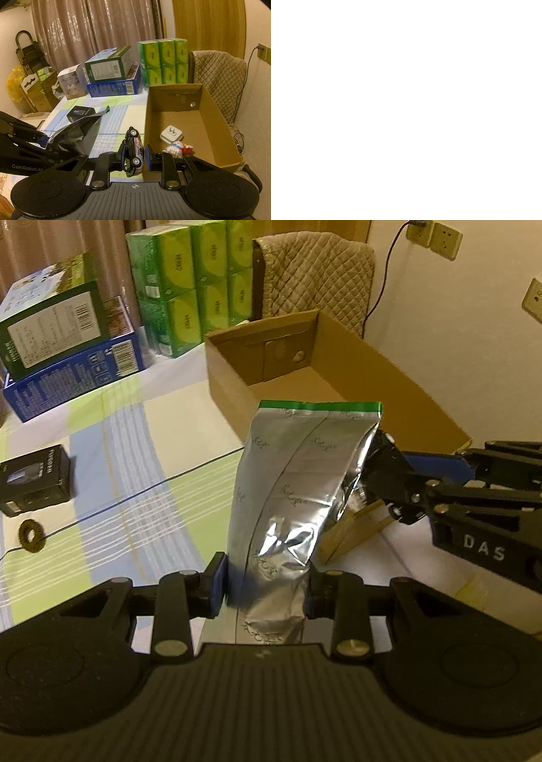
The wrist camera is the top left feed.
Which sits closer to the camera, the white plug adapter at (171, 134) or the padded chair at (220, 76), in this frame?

the white plug adapter

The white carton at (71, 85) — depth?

The depth is 68.1 centimetres.

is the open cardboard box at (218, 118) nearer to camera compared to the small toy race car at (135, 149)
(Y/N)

N

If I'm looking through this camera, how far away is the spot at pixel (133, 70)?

It's about 69.5 centimetres away.

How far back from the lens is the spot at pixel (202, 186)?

Roughly 5.1 centimetres from the viewpoint.

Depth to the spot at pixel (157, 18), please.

The camera is 108.7 centimetres from the spot at pixel (157, 18).

